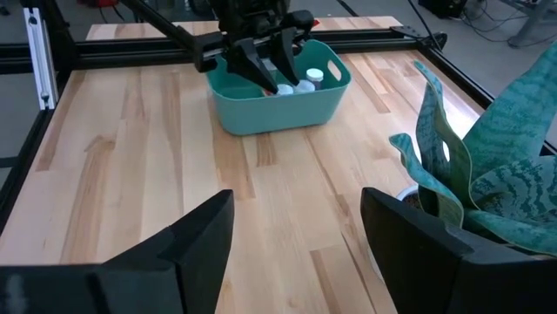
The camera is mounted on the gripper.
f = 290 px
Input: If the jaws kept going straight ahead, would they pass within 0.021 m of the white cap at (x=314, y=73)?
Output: No
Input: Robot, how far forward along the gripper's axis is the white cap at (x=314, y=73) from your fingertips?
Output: 0.357 m ahead.
